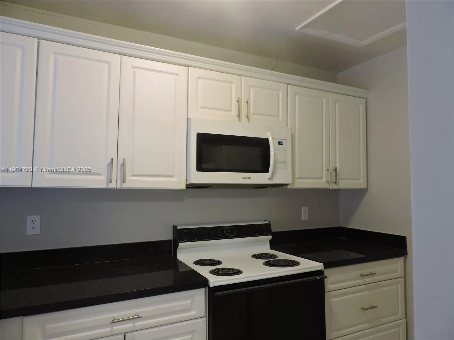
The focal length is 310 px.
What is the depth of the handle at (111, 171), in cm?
170.9
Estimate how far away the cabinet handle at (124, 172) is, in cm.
173.8
